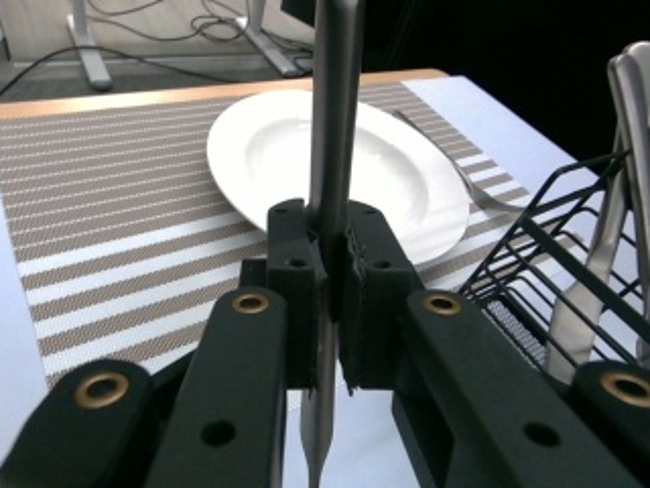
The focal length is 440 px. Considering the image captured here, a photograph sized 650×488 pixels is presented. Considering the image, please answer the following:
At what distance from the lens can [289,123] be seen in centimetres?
38.3

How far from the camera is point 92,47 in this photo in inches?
60.51

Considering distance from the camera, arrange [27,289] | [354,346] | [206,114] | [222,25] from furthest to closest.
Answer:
[222,25] > [206,114] > [27,289] > [354,346]

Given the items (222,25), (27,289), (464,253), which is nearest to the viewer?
(27,289)

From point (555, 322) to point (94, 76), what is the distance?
161.0 cm

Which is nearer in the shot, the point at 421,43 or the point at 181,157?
the point at 181,157

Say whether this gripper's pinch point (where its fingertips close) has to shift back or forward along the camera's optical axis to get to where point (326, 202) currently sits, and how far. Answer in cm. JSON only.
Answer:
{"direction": "back", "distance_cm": 1.8}

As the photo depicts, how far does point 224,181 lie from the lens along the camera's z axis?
296mm

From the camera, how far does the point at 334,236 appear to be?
0.321 ft

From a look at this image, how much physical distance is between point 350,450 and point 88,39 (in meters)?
1.829

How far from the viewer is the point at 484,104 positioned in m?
0.584

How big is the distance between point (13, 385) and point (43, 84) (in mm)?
1517

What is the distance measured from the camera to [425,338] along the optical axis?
0.069m

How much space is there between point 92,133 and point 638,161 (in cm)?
36.5

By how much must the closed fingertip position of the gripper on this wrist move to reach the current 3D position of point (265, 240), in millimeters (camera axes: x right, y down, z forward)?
(-46, -9, 205)

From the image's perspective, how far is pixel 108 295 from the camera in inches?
9.94

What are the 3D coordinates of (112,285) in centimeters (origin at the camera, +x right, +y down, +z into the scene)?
(-12.9, 2.5, 25.8)

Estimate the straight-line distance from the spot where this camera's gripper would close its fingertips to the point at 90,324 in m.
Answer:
0.188

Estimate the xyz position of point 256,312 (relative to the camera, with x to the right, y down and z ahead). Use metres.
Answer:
(-0.011, 0.011, 0.072)

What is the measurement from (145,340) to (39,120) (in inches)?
8.80

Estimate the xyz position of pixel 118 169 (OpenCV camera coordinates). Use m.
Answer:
(-0.158, -0.057, 0.325)

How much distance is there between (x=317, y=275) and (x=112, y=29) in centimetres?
205.8

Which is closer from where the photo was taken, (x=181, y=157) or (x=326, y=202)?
(x=326, y=202)

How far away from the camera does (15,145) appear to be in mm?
312

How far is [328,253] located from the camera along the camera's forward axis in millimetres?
99

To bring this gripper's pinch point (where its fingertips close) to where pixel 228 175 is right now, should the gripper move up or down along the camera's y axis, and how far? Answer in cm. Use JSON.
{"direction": "up", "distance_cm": 5.4}

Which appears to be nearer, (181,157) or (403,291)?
(403,291)
